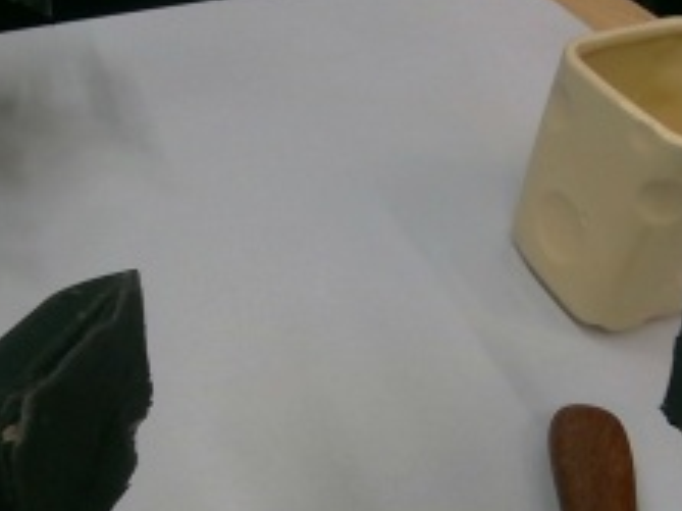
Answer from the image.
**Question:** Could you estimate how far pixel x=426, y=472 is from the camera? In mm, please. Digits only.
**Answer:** 256

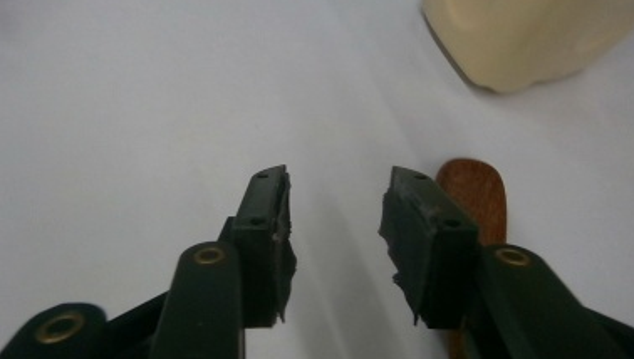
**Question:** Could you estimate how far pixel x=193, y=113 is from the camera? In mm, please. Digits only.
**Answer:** 182

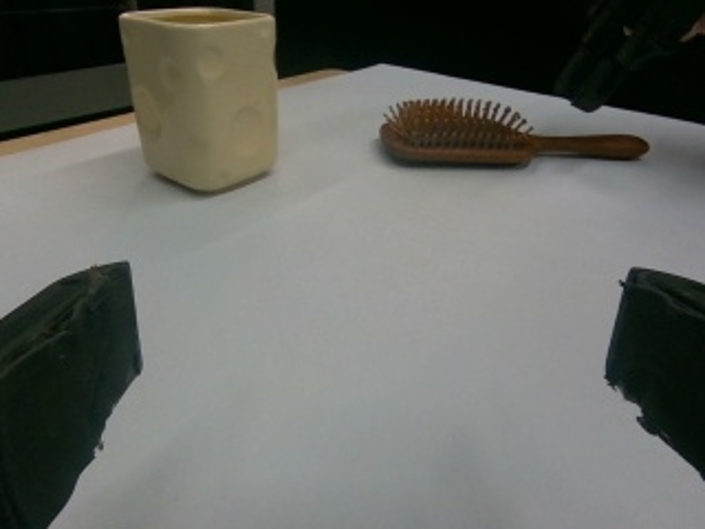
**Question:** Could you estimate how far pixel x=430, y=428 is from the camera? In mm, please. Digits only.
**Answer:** 184

